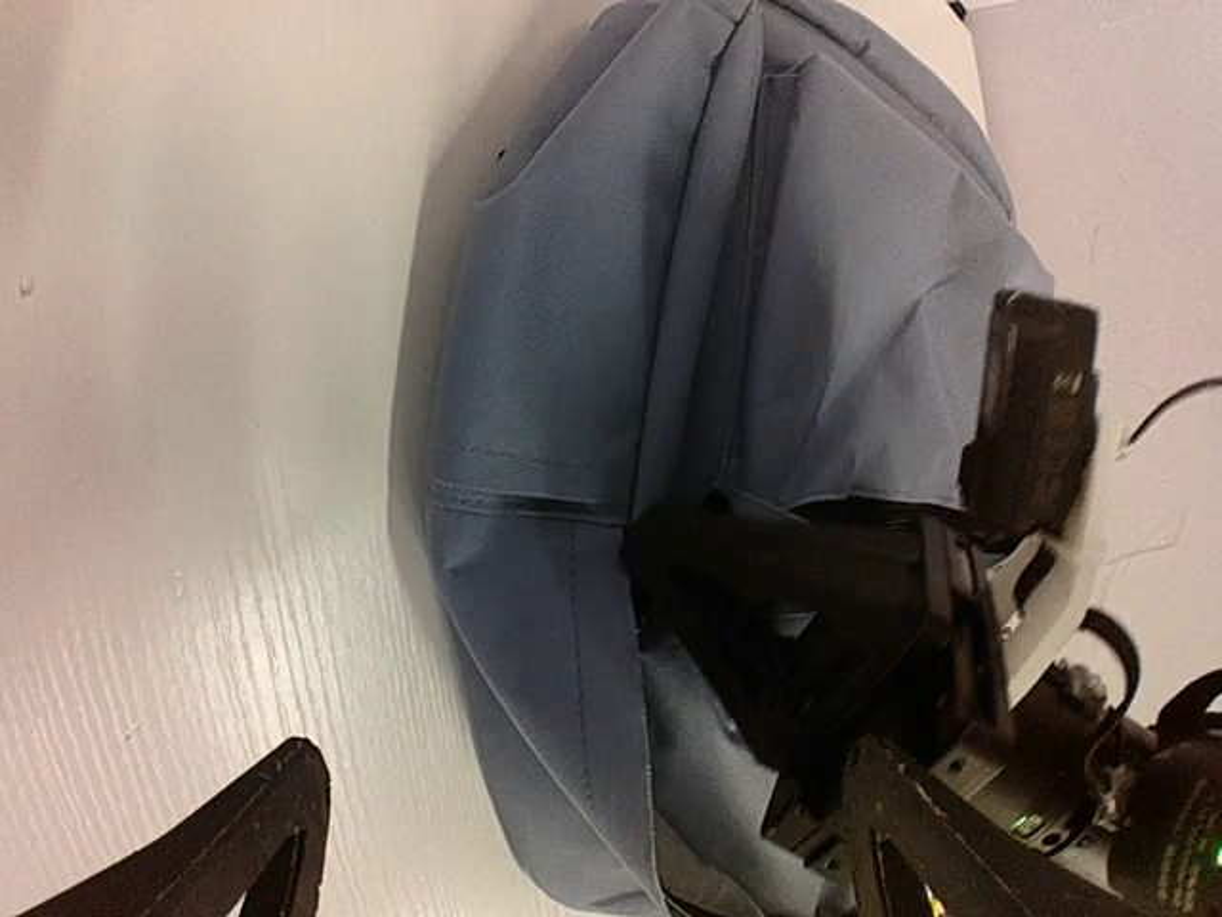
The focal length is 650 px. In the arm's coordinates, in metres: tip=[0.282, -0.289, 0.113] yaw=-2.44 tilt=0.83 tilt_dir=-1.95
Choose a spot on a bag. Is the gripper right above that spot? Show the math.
Bag: at (745, 243)
Where the gripper would land: (332, 606)
Offset right in the image ≈ 0.109 m
Offset up in the image ≈ 0.106 m
Image right, in the arm's axes = (cos(yaw), sin(yaw)) = (cos(-2.44), sin(-2.44)) = (-0.764, -0.645)
Image up, in the arm's axes = (-sin(yaw), cos(yaw)) = (0.645, -0.764)
Move = offset right × image right + offset up × image up = 0.109 × (-0.764, -0.645) + 0.106 × (0.645, -0.764) = (-0.015, -0.151) m
New position = tip + move = (0.282, -0.289) + (-0.015, -0.151) = (0.267, -0.440) m
Length of the move = √((-0.015)² + (-0.151)²) = 0.152 m
Lined up (within 0.02 m)? 0.152 ≥ 0.02, so no
